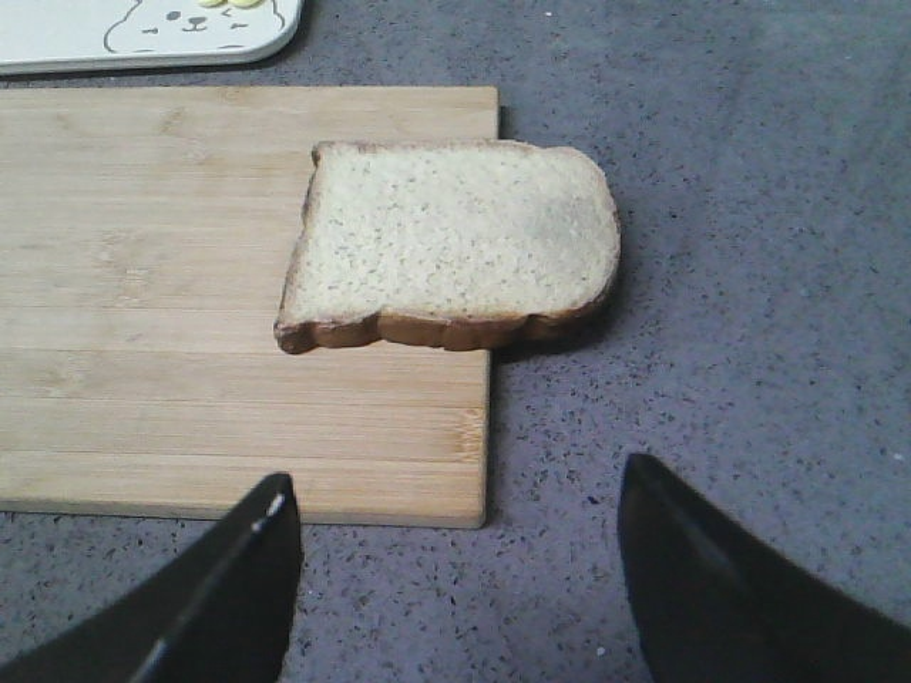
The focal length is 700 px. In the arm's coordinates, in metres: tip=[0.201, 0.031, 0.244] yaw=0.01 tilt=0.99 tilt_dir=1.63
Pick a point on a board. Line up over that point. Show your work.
Board: at (153, 397)
Going straight down, the gripper lands at: (503, 677)
Offset right in the image ≈ -0.132 m
Offset up in the image ≈ 0.100 m
Image right, in the arm's axes = (cos(yaw), sin(yaw)) = (cos(0.01), sin(0.01)) = (1.000, 0.010)
Image up, in the arm's axes = (-sin(yaw), cos(yaw)) = (-0.010, 1.000)
Move = offset right * image right + offset up * image up = -0.132 * (1.000, 0.010) + 0.100 * (-0.010, 1.000) = (-0.133, 0.099) m
New position = tip + move = (0.201, 0.031) + (-0.133, 0.099) = (0.068, 0.130) m
Distance to move = sqrt((-0.133)^2 + 0.099^2) = 0.166 m
Lined up to begin with (within 0.02 m)? 0.166 >= 0.02, so no
